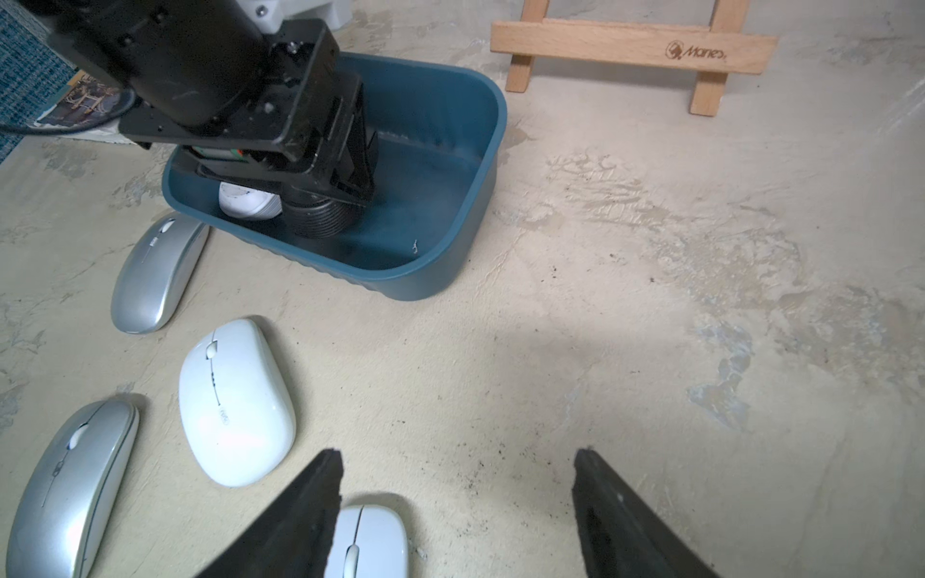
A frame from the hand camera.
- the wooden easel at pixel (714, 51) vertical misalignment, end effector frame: 12.3 cm up
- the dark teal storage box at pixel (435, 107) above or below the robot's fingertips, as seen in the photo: above
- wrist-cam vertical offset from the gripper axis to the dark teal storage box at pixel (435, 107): 9.1 cm up
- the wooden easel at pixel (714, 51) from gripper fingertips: 29.4 cm
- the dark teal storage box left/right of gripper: left
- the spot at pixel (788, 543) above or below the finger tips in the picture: below
